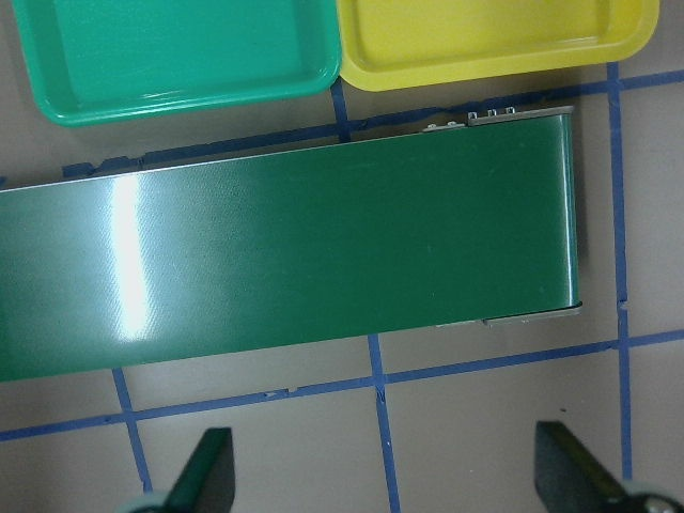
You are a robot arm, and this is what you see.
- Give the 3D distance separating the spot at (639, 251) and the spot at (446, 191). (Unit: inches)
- Estimated: 8.6 inches.
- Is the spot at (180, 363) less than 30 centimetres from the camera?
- Nope
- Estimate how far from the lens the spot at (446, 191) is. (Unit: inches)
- Maybe 14.7 inches.
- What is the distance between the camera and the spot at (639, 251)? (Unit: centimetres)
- Close to 45.9 centimetres.
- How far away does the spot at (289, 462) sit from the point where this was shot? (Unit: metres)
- 0.498 metres from the camera.
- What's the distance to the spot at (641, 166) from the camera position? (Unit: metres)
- The spot at (641, 166) sits about 0.443 metres away.
